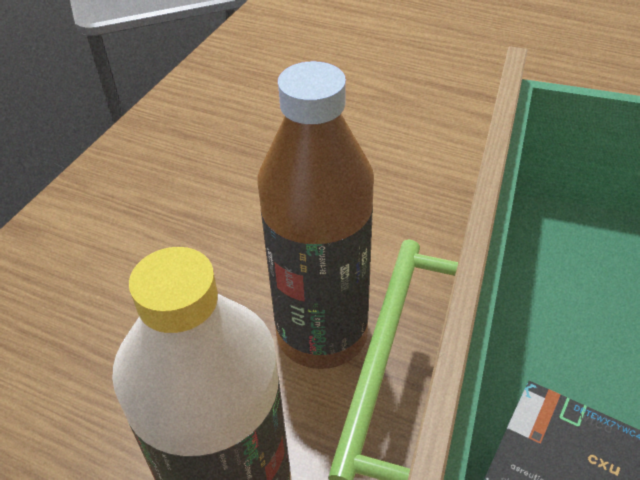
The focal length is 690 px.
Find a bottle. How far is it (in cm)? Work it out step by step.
Position in the image: (199, 377)
Edges: (113, 378), (275, 357)
Apparent span = √((275 - 113)² + (378 - 357)²) = 163 px
Physical span ≈ 6.5 cm
Distance = focal length × physical span / apparent span = 690 × 6.5 / 163 = 27.5 cm
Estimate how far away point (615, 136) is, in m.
0.447
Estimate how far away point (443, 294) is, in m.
0.458
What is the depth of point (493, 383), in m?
0.395
